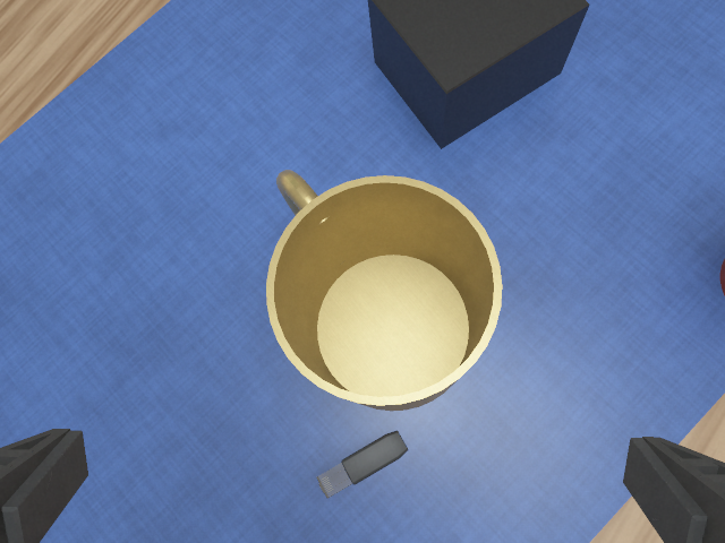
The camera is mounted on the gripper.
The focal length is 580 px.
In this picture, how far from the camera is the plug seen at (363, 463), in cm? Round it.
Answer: 29 cm
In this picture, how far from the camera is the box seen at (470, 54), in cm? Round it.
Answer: 29 cm
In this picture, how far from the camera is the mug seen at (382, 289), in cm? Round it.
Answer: 32 cm
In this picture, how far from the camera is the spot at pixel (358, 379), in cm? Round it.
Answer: 31 cm
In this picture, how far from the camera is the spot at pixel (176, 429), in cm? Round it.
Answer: 31 cm
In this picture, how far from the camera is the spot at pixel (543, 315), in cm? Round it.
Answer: 31 cm
